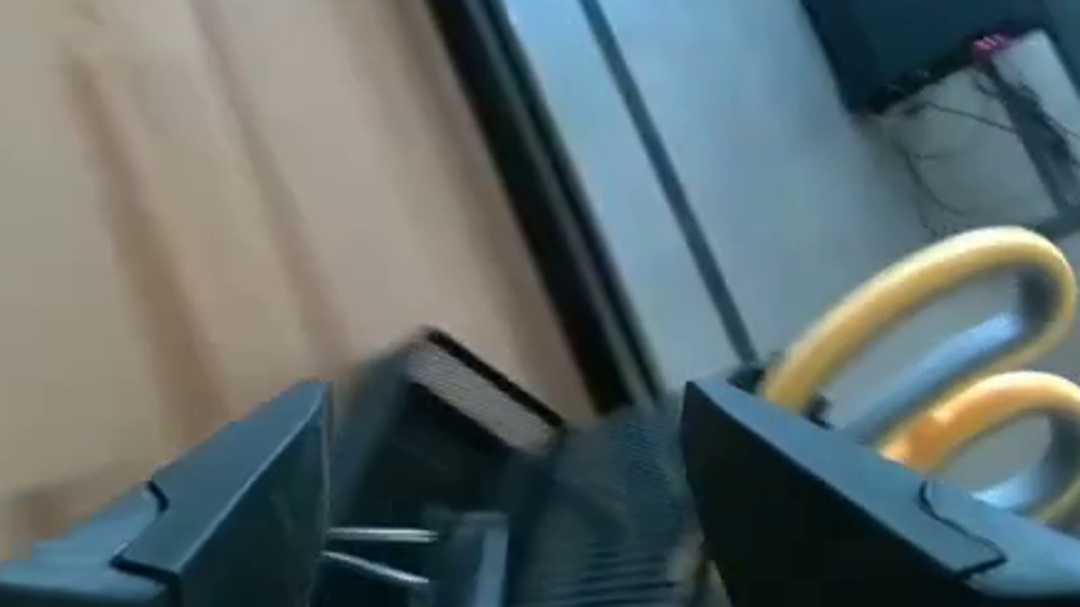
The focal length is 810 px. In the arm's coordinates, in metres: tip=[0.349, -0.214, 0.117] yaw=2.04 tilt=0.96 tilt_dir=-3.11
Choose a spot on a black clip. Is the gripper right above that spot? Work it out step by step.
Black clip: at (442, 556)
Going straight down, the gripper lands at: (236, 533)
Error right in the image: about 0.050 m
Error up in the image: about -0.003 m
Image right, in the arm's axes = (cos(yaw), sin(yaw)) = (cos(2.04), sin(2.04)) = (-0.452, 0.892)
Image up, in the arm's axes = (-sin(yaw), cos(yaw)) = (-0.892, -0.452)
Move = error right * image right + error up * image up = 0.050 * (-0.452, 0.892) + (-0.003) * (-0.892, -0.452) = (-0.020, 0.046) m
Goal = tip + move = (0.349, -0.214) + (-0.020, 0.046) = (0.329, -0.168) m
Distance to move = sqrt((-0.020)^2 + 0.046^2) = 0.050 m
Lined up (within 0.02 m)? 0.050 >= 0.02, so no
